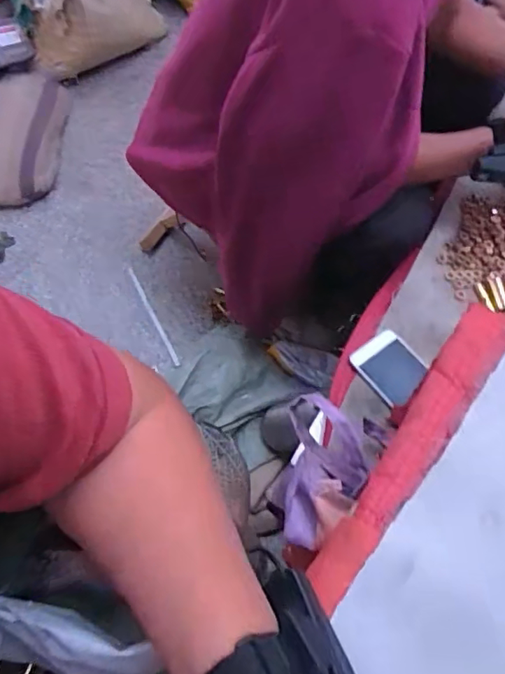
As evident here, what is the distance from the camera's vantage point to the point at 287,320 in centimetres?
103.1

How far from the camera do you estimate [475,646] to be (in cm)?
33.3

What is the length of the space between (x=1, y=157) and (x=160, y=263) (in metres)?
0.510

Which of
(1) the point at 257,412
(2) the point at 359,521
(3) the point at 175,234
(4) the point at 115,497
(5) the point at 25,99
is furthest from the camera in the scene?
(5) the point at 25,99

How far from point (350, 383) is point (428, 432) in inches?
9.45

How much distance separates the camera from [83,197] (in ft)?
4.145

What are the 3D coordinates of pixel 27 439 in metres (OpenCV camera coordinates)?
(-0.116, 0.052, 0.270)

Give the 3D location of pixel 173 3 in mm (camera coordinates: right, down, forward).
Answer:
(-256, -1078, 1618)

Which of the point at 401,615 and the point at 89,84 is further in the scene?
the point at 89,84

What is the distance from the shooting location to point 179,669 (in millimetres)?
285

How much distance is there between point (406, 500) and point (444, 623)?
2.78 inches

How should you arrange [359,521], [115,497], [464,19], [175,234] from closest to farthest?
[115,497]
[359,521]
[464,19]
[175,234]

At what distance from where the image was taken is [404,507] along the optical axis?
36.6cm

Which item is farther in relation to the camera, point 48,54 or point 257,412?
point 48,54

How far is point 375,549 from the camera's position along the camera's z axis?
1.164 ft

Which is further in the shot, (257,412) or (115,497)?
(257,412)

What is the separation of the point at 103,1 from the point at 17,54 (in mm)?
267

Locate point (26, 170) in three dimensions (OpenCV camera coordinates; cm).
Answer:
(-56.9, -41.9, 127.5)

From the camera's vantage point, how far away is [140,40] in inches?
57.28

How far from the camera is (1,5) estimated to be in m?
1.269

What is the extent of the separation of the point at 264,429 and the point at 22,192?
83.2cm

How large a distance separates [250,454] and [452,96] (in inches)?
34.41

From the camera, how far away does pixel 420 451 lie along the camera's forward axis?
0.383m
